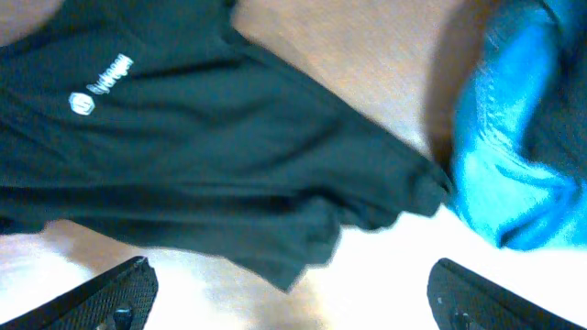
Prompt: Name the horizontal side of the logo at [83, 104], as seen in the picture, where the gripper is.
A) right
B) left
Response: A)

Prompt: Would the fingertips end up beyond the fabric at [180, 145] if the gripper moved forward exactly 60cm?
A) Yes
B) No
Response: A)

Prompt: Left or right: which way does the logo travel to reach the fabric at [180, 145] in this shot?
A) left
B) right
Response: B)

